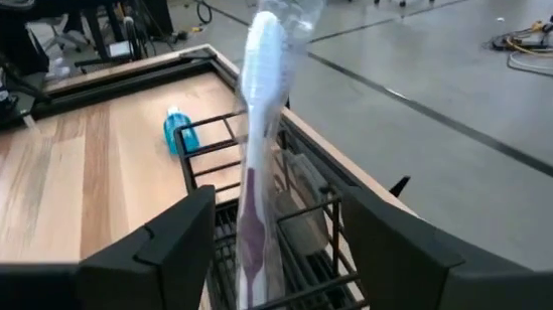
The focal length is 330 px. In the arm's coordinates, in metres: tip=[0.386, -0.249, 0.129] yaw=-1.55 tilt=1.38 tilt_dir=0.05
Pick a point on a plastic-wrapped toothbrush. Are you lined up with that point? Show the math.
Plastic-wrapped toothbrush: pixel (258, 142)
Going straight down, the gripper lands at: (289, 298)
Offset right in the picture ≈ -0.006 m
Offset up in the picture ≈ 0.017 m
Picture right, in the arm's axes = (cos(yaw), sin(yaw)) = (cos(-1.55), sin(-1.55)) = (0.021, -1.000)
Picture up, in the arm's axes = (-sin(yaw), cos(yaw)) = (1.000, 0.021)
Move = offset right * picture right + offset up * picture up = -0.006 * (0.021, -1.000) + 0.017 * (1.000, 0.021) = (0.017, 0.006) m
Target = tip + move = (0.386, -0.249) + (0.017, 0.006) = (0.403, -0.243) m
Distance to move = sqrt(0.017^2 + 0.006^2) = 0.018 m
Lined up (within 0.02 m)? 0.018 < 0.02, so yes
